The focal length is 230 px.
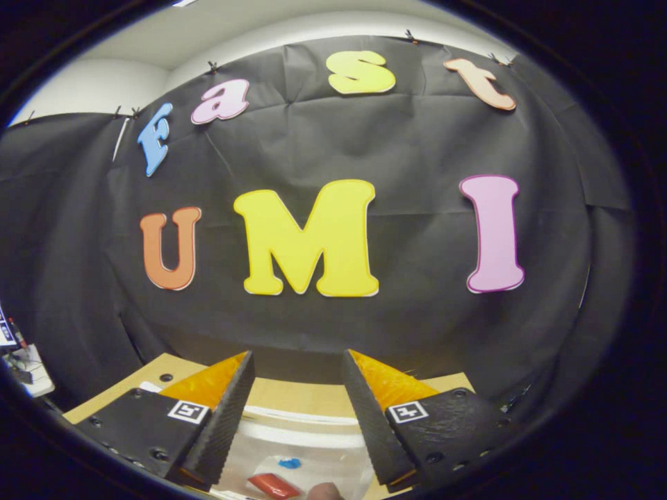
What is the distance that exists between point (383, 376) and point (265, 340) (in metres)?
0.552

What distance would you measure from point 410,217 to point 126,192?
1059 millimetres

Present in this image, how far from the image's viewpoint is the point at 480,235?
422 mm

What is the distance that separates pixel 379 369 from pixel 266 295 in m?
0.483

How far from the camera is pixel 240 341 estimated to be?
572 mm

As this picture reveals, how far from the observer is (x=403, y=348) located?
50.0 centimetres

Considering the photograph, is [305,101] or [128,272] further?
[128,272]

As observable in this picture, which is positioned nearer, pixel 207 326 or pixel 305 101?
pixel 305 101

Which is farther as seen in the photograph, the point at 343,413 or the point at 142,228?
the point at 142,228

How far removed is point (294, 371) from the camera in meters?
0.570

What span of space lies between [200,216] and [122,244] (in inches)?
19.03

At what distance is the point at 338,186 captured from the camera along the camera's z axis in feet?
1.595

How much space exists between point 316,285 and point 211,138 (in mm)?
590

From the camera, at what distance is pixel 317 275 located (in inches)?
20.39

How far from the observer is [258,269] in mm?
539

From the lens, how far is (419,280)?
474 mm

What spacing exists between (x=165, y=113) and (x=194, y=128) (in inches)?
11.47

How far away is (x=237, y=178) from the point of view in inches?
20.58

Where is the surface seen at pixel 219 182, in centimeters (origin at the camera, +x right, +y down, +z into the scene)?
(-30.9, -21.8, 53.3)

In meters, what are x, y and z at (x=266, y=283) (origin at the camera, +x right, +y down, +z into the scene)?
(-0.170, 0.098, 0.541)

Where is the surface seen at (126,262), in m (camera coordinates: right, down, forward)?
(-0.834, 0.049, 0.605)
